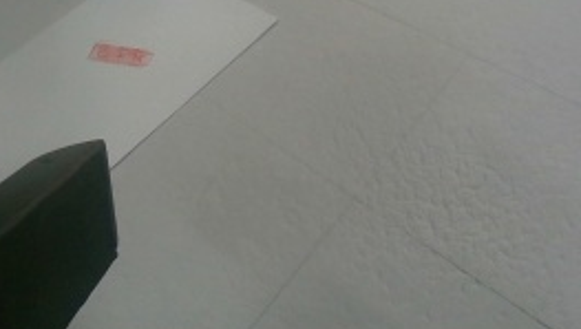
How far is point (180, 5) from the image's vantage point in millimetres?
262

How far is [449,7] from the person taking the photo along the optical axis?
237 mm

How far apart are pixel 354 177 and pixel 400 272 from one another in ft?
0.14

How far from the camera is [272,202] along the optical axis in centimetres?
19.8

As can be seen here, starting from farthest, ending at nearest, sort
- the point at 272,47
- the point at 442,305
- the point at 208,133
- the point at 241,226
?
the point at 272,47 → the point at 208,133 → the point at 241,226 → the point at 442,305

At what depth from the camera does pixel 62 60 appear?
25.3 cm

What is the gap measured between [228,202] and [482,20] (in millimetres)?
151

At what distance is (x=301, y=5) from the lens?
0.822 ft

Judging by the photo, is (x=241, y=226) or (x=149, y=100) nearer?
(x=241, y=226)

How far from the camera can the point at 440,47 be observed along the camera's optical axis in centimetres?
22.5

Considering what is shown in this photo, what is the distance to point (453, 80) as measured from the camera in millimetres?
215

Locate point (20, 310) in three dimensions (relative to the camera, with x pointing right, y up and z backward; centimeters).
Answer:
(-3.4, -1.9, -6.4)

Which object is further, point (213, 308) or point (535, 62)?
point (535, 62)

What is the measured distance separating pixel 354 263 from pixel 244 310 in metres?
0.04

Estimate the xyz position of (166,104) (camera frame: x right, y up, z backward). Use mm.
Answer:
(-59, 29, -230)

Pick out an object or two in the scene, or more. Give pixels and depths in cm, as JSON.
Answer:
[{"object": "paper", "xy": [113, 56], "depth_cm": 25.0}]

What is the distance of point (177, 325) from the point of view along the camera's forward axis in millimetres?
180

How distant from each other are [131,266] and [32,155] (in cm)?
7.8
